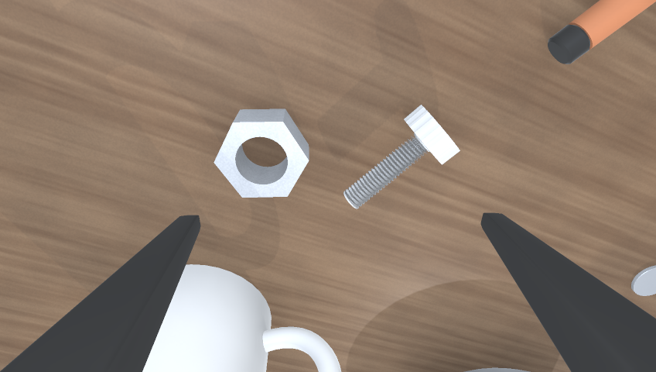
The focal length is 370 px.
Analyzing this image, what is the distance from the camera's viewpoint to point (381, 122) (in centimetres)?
15.7

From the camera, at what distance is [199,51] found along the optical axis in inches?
5.51

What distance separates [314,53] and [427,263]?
12.0 centimetres

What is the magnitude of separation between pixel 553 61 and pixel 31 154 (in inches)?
8.65

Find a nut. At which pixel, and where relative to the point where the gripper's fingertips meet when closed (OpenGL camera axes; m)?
(254,173), offset (-0.036, 0.016, -0.031)

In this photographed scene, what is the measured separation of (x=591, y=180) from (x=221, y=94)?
0.572 feet

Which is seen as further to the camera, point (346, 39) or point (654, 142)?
point (654, 142)

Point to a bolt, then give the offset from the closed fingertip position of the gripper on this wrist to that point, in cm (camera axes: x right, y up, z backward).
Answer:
(404,156), offset (2.6, 2.3, -2.5)

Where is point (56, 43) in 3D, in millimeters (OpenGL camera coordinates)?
(-101, 53, -136)

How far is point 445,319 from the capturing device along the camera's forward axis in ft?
0.705

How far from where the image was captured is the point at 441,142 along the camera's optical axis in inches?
5.37

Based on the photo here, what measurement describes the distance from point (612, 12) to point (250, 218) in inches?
6.45

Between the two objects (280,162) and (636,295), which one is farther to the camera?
(636,295)

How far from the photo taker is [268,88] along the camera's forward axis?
14.8cm

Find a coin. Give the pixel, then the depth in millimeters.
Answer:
(645, 282), 206 millimeters

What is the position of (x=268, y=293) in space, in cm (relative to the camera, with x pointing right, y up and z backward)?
(-3.2, -5.8, -19.9)

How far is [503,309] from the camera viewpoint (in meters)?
0.214

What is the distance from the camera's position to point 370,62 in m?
0.145

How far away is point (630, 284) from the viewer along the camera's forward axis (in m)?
0.209

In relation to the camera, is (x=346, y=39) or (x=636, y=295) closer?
(x=346, y=39)
